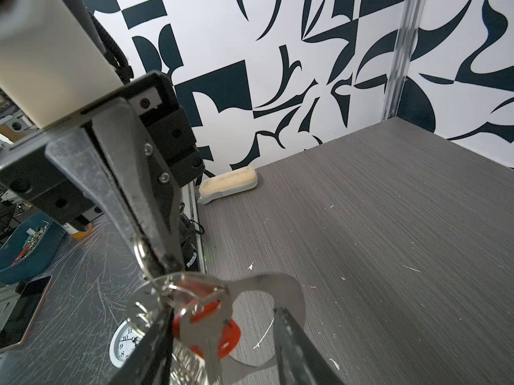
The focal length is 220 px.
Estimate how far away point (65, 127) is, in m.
0.11
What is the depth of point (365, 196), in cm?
52.4
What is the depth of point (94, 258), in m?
0.61
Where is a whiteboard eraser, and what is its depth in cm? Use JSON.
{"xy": [237, 181], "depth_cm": 63.8}
